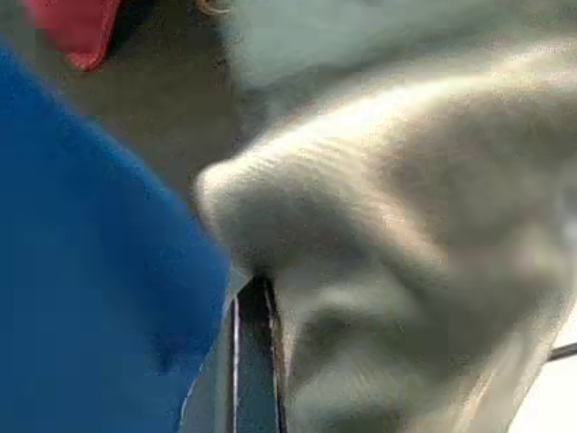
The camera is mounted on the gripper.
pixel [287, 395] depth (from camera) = 0.066 metres.
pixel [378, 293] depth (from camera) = 0.066 metres.
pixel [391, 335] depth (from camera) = 0.066 metres.
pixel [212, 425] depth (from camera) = 0.064 metres.
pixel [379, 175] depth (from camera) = 0.062 metres.
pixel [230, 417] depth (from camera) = 0.064 metres.
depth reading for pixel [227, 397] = 0.066 metres.
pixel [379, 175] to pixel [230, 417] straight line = 0.033 metres.
